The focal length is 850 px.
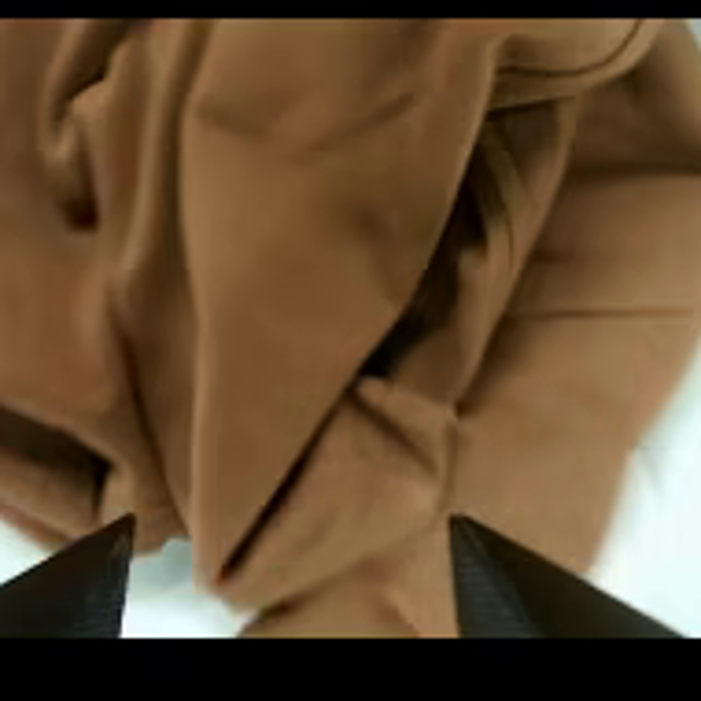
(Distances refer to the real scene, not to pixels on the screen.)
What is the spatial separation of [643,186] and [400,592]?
0.13 metres

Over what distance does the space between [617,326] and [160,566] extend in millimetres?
161

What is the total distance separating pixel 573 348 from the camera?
0.24 metres

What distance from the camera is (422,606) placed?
0.823ft

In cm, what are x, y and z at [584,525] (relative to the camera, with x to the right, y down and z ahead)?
(6.5, 4.9, 23.9)

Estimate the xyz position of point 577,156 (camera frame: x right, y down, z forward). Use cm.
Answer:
(5.8, -5.0, 22.6)

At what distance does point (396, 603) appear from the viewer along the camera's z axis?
251 mm

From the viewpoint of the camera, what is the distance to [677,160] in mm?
221

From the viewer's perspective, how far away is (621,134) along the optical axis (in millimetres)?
220

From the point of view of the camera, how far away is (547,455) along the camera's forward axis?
236 millimetres

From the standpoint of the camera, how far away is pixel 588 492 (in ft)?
0.78

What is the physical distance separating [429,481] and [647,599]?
0.218ft

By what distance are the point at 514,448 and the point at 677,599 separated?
0.191 feet

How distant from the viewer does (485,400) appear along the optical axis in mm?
241

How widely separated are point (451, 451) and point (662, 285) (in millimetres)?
70

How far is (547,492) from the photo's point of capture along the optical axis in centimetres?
23.9

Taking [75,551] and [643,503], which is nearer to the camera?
[75,551]

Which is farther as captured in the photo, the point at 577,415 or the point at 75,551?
the point at 577,415

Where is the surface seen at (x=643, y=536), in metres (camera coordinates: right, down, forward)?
(0.079, 0.051, 0.235)

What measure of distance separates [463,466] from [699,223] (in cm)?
8.8
